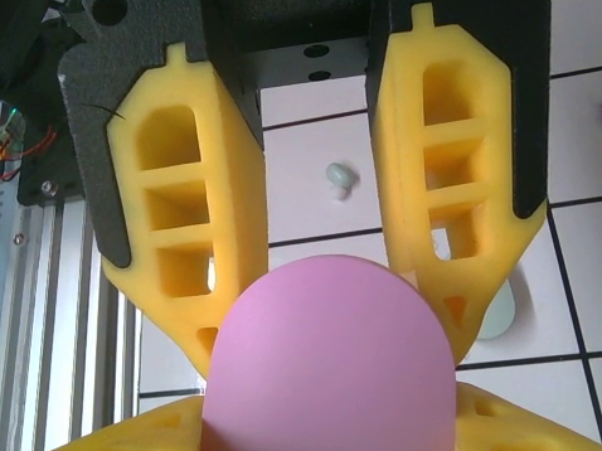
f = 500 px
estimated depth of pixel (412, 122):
84mm.
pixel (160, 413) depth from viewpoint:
82mm.
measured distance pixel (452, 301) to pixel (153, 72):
67mm.
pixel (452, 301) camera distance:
91mm.
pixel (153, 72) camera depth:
85mm.
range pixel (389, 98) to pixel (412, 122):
6mm.
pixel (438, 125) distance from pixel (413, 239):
20mm.
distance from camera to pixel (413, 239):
88mm.
